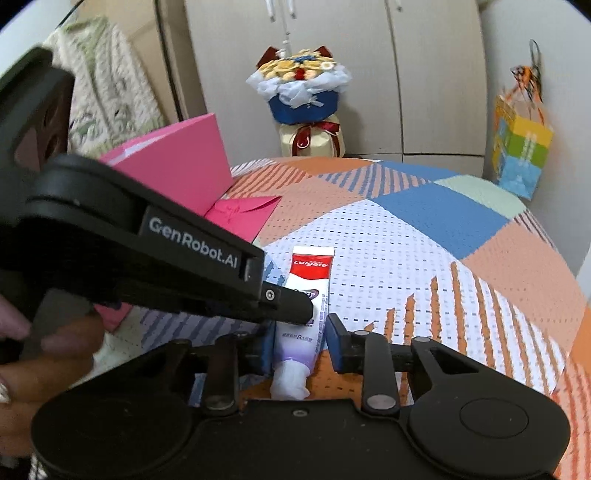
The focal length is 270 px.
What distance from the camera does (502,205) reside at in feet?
0.865

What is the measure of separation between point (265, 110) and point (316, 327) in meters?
0.931

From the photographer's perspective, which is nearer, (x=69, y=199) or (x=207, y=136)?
(x=69, y=199)

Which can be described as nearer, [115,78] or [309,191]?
[309,191]

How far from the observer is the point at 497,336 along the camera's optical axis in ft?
0.439

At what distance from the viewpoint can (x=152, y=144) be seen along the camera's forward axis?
0.708ft

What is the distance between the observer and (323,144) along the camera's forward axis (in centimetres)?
72.6

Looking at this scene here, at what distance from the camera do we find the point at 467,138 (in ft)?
2.631

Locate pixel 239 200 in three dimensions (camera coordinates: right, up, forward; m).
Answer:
(-0.073, 0.074, 0.329)

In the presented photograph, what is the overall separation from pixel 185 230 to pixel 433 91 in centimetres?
99.6

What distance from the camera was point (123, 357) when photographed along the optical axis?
161 mm

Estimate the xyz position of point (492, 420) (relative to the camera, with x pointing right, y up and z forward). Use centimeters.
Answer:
(4.2, -3.5, 4.1)

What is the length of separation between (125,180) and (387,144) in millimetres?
984

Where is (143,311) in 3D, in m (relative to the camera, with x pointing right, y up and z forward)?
(-0.129, -0.042, 0.200)

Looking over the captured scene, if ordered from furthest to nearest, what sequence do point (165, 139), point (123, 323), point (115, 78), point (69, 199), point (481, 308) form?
1. point (115, 78)
2. point (165, 139)
3. point (123, 323)
4. point (481, 308)
5. point (69, 199)

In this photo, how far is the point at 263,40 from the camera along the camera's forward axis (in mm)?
707

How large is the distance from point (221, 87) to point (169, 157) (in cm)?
79.9

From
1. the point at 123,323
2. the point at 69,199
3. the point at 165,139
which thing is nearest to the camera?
the point at 69,199

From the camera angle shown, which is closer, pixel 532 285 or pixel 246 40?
pixel 532 285

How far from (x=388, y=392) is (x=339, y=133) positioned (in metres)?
0.794

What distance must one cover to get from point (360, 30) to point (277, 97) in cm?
42.0

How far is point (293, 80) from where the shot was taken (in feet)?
1.899

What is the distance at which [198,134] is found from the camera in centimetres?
28.8
